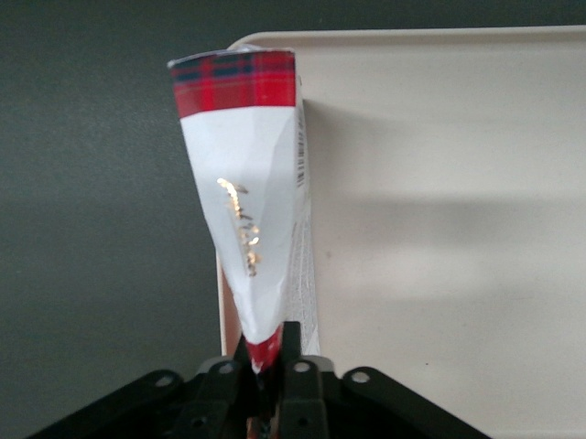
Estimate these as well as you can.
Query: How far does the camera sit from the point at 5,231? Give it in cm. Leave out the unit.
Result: 22.6
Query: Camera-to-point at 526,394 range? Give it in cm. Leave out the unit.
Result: 23.5
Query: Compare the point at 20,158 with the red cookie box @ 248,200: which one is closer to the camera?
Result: red cookie box @ 248,200
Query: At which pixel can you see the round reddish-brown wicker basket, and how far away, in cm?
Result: Round reddish-brown wicker basket not visible.
